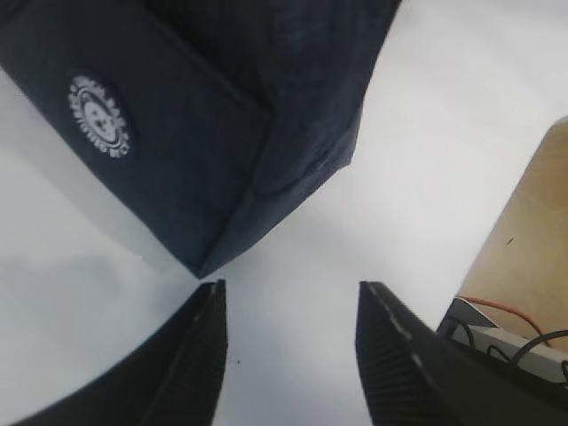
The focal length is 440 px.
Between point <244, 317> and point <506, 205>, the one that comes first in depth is point <244, 317>.
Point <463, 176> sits 322 millimetres from the camera.
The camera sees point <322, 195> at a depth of 304 millimetres.
